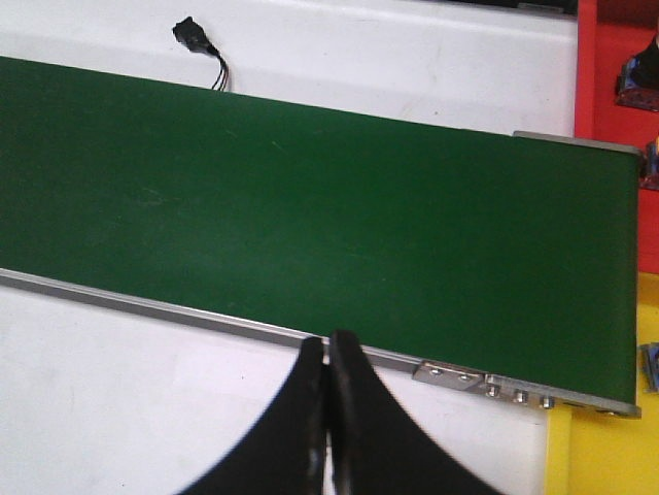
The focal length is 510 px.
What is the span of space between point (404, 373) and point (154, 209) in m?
0.195

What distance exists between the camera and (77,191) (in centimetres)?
32.7

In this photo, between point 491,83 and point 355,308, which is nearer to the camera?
point 355,308

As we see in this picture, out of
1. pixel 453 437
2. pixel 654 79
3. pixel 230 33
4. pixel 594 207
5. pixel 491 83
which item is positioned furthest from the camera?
pixel 230 33

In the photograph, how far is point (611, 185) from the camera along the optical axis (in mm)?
308

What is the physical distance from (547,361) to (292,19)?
35.3 centimetres

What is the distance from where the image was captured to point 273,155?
32.8 centimetres

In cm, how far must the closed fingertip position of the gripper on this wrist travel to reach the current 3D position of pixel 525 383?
19.1

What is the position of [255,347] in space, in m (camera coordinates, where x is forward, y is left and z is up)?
(0.353, 0.049, -0.077)

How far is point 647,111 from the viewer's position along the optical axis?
0.401 metres

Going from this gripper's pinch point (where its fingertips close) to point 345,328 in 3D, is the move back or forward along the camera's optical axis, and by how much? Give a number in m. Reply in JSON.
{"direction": "forward", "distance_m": 0.169}

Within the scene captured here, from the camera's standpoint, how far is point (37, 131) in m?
0.346

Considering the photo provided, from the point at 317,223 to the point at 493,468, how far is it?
18.8 centimetres

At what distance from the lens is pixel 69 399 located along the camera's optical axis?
0.348m

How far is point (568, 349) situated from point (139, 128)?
0.296 meters

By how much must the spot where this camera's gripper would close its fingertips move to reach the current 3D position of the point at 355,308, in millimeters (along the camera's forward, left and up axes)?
(173, -14, -10)

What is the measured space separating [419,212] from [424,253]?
26 mm

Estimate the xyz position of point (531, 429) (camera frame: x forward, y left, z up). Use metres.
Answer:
(0.325, -0.131, -0.123)

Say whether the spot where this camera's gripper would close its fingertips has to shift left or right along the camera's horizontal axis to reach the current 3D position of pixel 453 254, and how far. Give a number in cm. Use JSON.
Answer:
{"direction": "right", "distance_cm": 7.2}

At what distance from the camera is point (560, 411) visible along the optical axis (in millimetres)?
301

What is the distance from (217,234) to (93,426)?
158 mm

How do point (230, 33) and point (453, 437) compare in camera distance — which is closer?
point (453, 437)

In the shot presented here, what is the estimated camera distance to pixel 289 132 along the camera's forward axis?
0.333 metres

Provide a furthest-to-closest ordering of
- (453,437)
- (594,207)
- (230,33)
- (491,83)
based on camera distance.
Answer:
(230,33) → (491,83) → (453,437) → (594,207)

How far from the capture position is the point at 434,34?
1.458ft

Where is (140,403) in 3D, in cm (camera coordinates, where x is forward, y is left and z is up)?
(34.4, 12.5, -11.3)
